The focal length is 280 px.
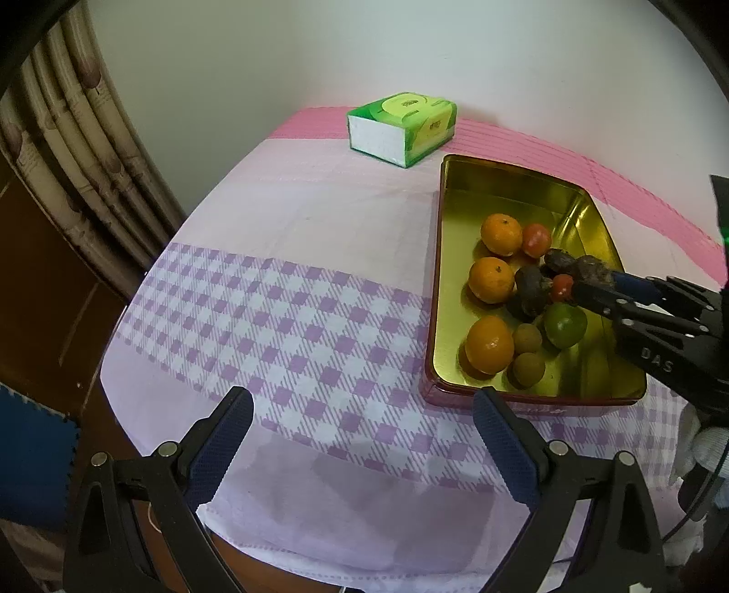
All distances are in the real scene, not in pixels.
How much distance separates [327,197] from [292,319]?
0.153 meters

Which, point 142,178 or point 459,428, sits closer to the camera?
point 459,428

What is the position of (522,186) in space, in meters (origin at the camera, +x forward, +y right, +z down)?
(0.251, 0.176, -0.135)

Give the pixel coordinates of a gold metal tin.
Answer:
(444, 292)

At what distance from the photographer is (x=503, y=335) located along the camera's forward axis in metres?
0.168

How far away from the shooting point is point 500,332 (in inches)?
6.65

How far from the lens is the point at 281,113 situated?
19.09 inches

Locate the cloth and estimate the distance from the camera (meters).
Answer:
(283, 292), 0.233 meters

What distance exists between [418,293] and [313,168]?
0.228m

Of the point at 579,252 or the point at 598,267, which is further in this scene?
the point at 579,252

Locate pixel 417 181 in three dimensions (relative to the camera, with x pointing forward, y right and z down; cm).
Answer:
(29.9, 6.3, -14.9)

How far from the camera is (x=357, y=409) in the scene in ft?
0.599

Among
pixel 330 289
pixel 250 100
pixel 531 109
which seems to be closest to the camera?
pixel 330 289

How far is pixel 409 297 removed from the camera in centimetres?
22.2

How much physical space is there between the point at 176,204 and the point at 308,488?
113.5 cm

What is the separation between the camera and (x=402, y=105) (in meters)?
0.288

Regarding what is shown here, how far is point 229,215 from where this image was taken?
297mm

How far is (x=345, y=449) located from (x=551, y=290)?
20.1 cm

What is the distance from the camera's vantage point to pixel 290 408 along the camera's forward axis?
0.184m

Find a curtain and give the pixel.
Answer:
(68, 151)
